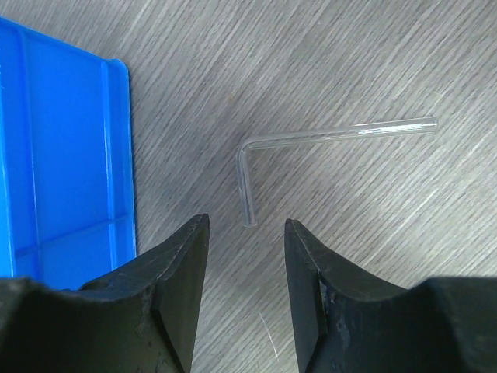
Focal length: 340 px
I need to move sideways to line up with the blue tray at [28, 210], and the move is 8 cm left.
